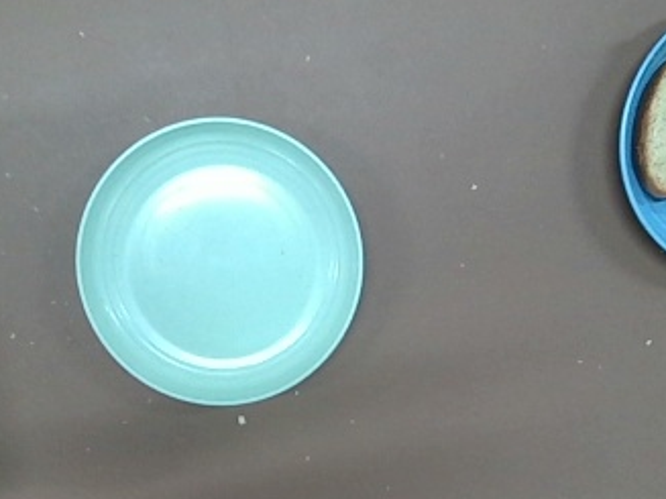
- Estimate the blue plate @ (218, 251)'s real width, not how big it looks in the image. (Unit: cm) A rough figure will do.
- About 20 cm
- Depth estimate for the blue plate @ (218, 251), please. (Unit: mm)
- About 563 mm
